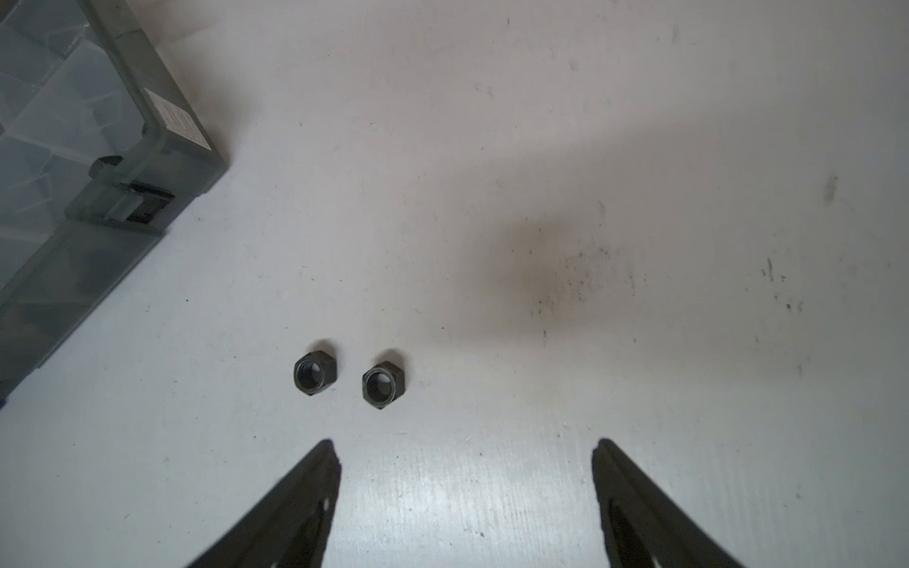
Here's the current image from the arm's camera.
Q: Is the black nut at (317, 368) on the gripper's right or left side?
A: Left
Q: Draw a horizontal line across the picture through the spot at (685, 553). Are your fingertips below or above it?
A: Above
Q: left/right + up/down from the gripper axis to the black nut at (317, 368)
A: Left by 9.0 cm / down by 4.4 cm
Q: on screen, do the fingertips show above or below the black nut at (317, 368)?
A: Below
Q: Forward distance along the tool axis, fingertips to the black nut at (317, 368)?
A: 8.7 cm
